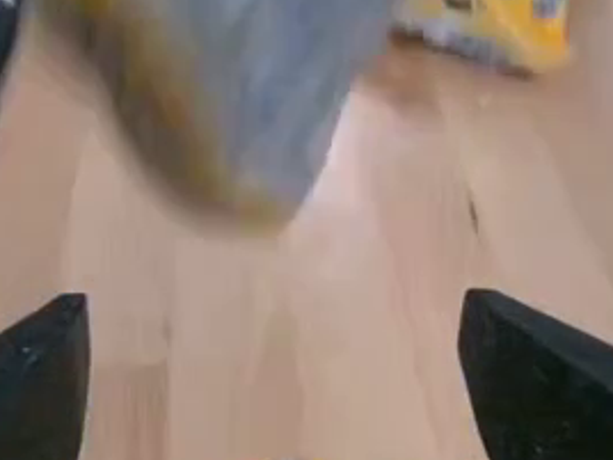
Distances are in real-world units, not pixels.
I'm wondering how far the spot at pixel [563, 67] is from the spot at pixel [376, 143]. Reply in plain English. Straight-line distance, the spot at pixel [376, 143] to the spot at pixel [563, 67]: 13.4 cm.
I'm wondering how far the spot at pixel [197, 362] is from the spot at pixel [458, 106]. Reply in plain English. Straight-line distance, the spot at pixel [458, 106] to the spot at pixel [197, 362]: 20.9 cm.
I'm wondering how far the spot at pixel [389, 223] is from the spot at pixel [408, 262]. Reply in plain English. Straight-line distance, the spot at pixel [408, 262] to the spot at pixel [389, 223]: 2.4 cm.
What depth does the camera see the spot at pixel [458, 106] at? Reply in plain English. The distance between the lens and the spot at pixel [458, 106] is 40.9 cm.
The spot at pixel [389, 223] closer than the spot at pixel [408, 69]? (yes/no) Yes
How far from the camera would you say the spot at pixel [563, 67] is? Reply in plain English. The depth of the spot at pixel [563, 67] is 44.3 cm.
